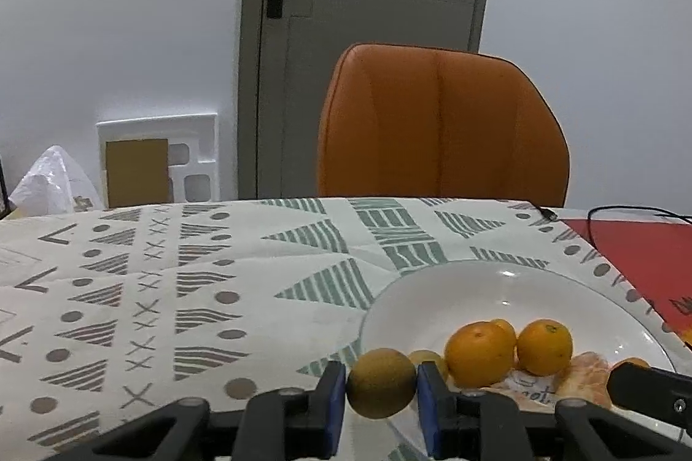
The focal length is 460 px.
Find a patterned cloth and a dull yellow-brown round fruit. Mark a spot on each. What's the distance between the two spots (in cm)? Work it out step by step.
Patterned cloth: at (51, 331), depth ≈ 26.1 cm
Dull yellow-brown round fruit: at (382, 375), depth ≈ 13.2 cm
Gap across the image ≈ 23.8 cm
Depth gap = 26.1 - 13.2 = 12.9 cm
Total distance = √(gap across the image² + depth gap²) = √(23.8² + 12.9²) = 27.1 cm
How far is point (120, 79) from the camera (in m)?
1.315
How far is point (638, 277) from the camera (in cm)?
44.1
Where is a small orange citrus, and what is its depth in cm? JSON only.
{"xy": [478, 351], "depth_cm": 25.8}
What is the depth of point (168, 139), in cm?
145.9
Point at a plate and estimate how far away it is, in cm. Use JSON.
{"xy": [420, 309], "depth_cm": 30.0}
